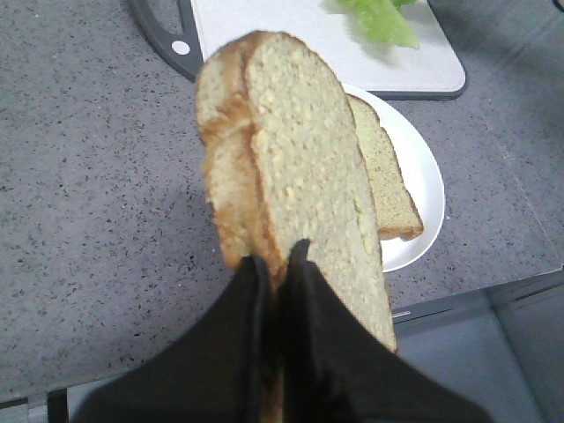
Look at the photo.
**Camera distance of the spot at (465, 211) (centimetres)? No need to be exact.**
Approximately 41cm.

**How much distance lies between the spot at (465, 211) and the spot at (187, 293), point to point (centimetres)? No need to be exact.**
Approximately 27cm.

**Could you check if the spot at (88, 295) is closer to the camera than 11cm? Reply YES or NO.**
NO.

**How far apart, point to point, are the spot at (551, 218) and the spot at (88, 295) (centimetres)? No need to be exact.**
Approximately 43cm.

**What is the distance between the camera and the spot at (551, 218) (centimetres)? No need to be exact.**
Approximately 44cm.

**Find the depth of the spot at (244, 16). In centimetres, please. No need to be exact.**
Approximately 43cm.

**How far into the scene is the spot at (320, 246), counting from the camera (centimetres)? No need to be exact.**
Approximately 14cm.

**is the spot at (187, 293) closer than 20cm to the camera
Reply YES or NO.**
NO.

